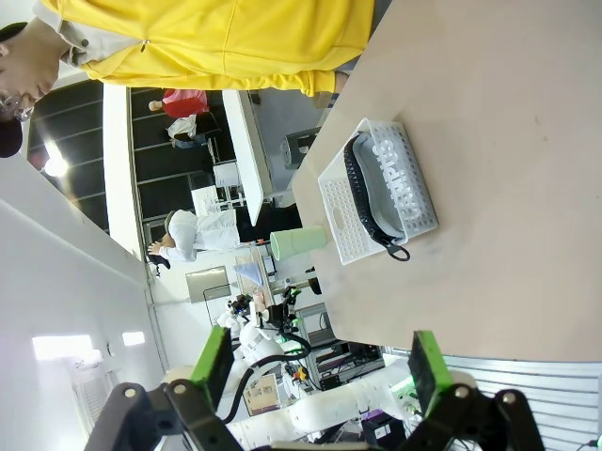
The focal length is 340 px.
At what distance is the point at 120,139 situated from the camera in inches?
168.27

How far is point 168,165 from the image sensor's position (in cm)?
453.8

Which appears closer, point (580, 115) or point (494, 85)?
point (580, 115)

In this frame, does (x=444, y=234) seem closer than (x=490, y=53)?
No

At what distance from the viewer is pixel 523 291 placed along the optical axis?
1.202 feet

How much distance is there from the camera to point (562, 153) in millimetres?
275

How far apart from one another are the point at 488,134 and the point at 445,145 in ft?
0.282

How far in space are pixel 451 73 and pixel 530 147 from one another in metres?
0.163

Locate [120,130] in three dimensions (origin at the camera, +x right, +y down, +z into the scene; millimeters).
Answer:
(-2480, -1504, 4279)

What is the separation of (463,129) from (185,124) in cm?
432.7

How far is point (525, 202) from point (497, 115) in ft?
0.366

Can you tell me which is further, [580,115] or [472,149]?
[472,149]

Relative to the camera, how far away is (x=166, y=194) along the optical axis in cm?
451.5

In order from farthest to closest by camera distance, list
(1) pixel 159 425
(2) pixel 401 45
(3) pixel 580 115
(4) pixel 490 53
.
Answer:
(2) pixel 401 45
(4) pixel 490 53
(3) pixel 580 115
(1) pixel 159 425

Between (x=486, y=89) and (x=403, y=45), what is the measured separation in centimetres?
18.5

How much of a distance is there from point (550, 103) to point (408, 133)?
27.4cm

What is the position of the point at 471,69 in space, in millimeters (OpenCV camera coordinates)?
(229, -217, 369)

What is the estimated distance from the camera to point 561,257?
301 millimetres

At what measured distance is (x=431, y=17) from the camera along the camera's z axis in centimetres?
39.7

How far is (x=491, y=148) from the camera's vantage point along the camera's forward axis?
37.7cm

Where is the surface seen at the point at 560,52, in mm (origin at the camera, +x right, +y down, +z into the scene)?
(271, -189, 237)

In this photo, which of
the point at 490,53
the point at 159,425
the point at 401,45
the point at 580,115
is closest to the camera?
the point at 159,425

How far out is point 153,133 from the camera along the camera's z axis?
4.523 metres
